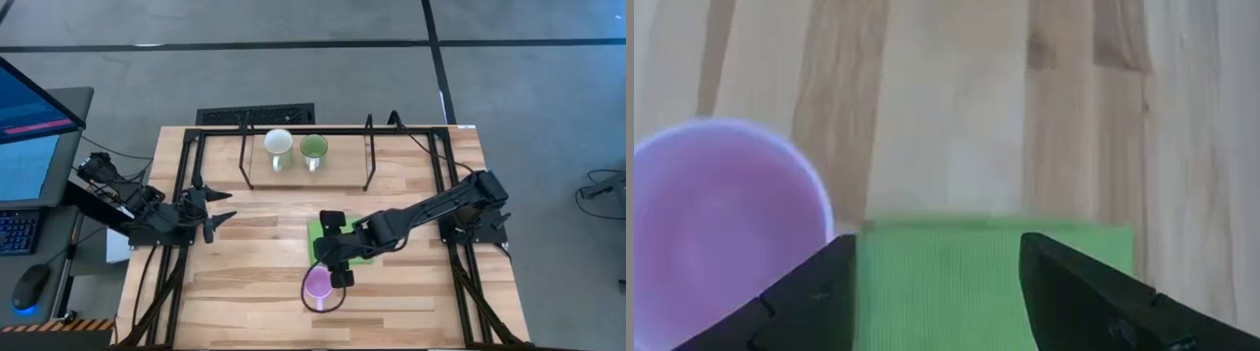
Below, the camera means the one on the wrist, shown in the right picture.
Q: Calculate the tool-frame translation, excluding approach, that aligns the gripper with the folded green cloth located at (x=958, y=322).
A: 0.023 m right / 0.107 m down.
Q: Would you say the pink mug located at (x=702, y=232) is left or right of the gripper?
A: Left.
